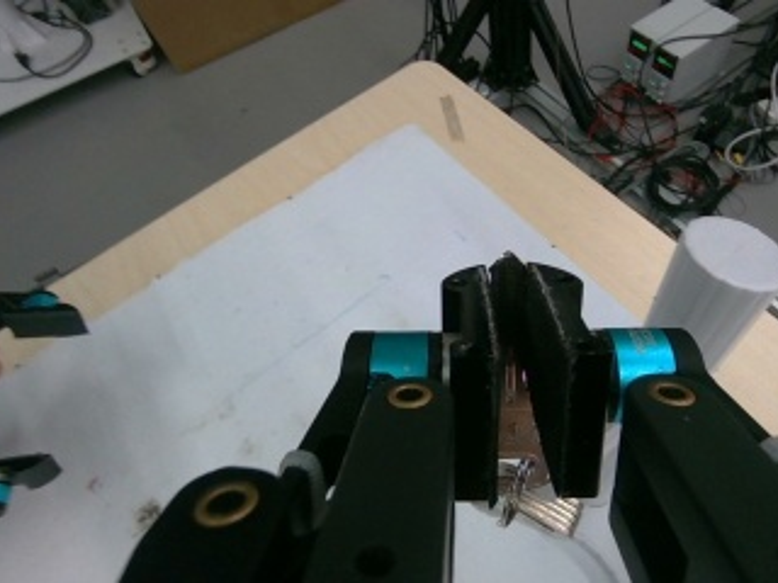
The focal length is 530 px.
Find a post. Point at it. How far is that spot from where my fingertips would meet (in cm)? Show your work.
Where the fingertips would meet: pixel (493, 321), depth ≈ 11.2 cm
Post: pixel (730, 273), depth ≈ 9.4 cm
Forward = object depth − fingertip depth = 9.4 − 11.2 = -1.8 cm
Right of the fingertips ≈ 4.1 cm
Down from the fingertips ≈ -1.0 cm
Total distance = √(forward² + right² + down²) = √((-1.8)² + 4.1² + (-1.0)²) = 4.6 cm
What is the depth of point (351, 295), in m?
0.413
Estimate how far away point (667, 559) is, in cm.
6.3
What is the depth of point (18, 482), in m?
0.269
